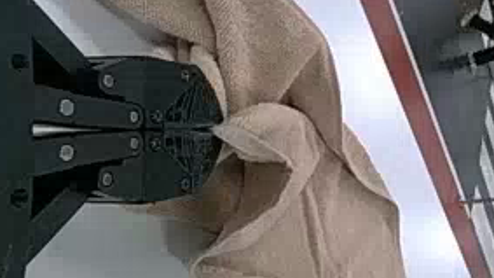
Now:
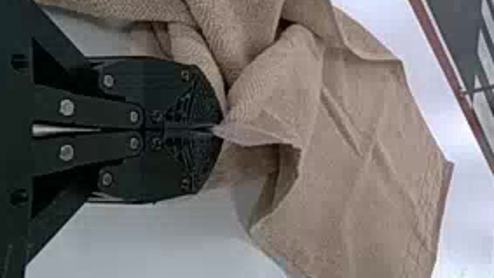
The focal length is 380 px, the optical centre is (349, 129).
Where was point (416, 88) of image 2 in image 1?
[411, 220]
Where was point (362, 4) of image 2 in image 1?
[365, 134]
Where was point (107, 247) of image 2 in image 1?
out of view
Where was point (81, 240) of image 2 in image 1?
out of view
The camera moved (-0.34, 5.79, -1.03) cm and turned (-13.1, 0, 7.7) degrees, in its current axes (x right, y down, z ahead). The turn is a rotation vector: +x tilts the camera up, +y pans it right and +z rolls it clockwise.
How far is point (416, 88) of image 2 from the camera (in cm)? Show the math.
Same point in image 1: (411, 220)
Lens distortion: small
Without the rotation = (411, 220) rotated by (13.1, 0, -7.7) degrees = (415, 123)
Parallax in y = 123 - 88 = 35 px
Pixels from centre = 123 - 129 = -6 px
Depth = (focal length * move down - pixels from centre * move ahead) / parallax = (380 * 5.79 - (-6) * (-1.03)) / 35 = (2200.2 - 6.18) / 35 = 2194.02 / 35 = 62.7 cm
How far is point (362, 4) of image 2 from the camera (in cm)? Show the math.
Same point in image 1: (365, 134)
Lens distortion: small
Without the rotation = (365, 134) rotated by (13.1, 0, -7.7) degrees = (360, 44)
Parallax in y = 44 - 4 = 40 px
Pixels from centre = 44 - 129 = -85 px
Depth = (focal length * move down - pixels from centre * move ahead) / parallax = (380 * 5.79 - (-85) * (-1.03)) / 40 = (2200.2 - 87.55) / 40 = 2112.65 / 40 = 52.8 cm
